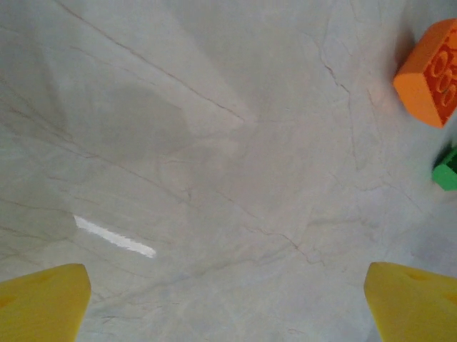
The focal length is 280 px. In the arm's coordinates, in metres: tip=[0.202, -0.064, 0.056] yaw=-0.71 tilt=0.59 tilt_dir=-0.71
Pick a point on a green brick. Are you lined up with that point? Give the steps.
Green brick: at (445, 172)
Spot straight below the gripper: (173, 217)
Error right in the image ≈ 0.254 m
Error up in the image ≈ -0.041 m, after correcting for the viewing angle (in raw pixels, the point is above the landing spot)
Image right, in the arm's axes = (cos(yaw), sin(yaw)) = (cos(-0.71), sin(-0.71)) = (0.758, -0.652)
Image up, in the arm's axes = (-sin(yaw), cos(yaw)) = (0.652, 0.758)
Move = error right × image right + error up × image up = 0.254 × (0.758, -0.652) + (-0.041) × (0.652, 0.758) = (0.166, -0.197) m
Goal = tip + move = (0.202, -0.064) + (0.166, -0.197) = (0.368, -0.261) m
Length of the move = √(0.166² + (-0.197)²) = 0.258 m
Lined up (within 0.02 m)? 0.258 ≥ 0.02, so no
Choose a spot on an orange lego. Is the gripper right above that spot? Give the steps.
Orange lego: at (425, 80)
Spot straight below the gripper: (173, 217)
Error right in the image ≈ 0.134 m
Error up in the image ≈ 0.051 m
Image right, in the arm's axes = (cos(yaw), sin(yaw)) = (cos(-0.71), sin(-0.71)) = (0.758, -0.652)
Image up, in the arm's axes = (-sin(yaw), cos(yaw)) = (0.652, 0.758)
Move = error right × image right + error up × image up = 0.134 × (0.758, -0.652) + 0.051 × (0.652, 0.758) = (0.135, -0.049) m
Goal = tip + move = (0.202, -0.064) + (0.135, -0.049) = (0.337, -0.113) m
Length of the move = √(0.135² + (-0.049)²) = 0.144 m
Lined up (within 0.02 m)? 0.144 ≥ 0.02, so no
